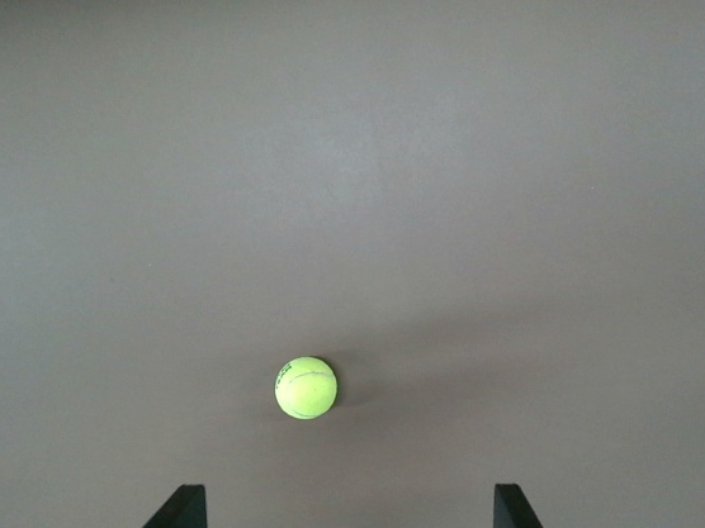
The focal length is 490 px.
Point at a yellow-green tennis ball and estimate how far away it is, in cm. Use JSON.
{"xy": [306, 389], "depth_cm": 50.5}
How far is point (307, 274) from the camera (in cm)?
54.6
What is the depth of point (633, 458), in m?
0.59
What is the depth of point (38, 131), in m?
0.52
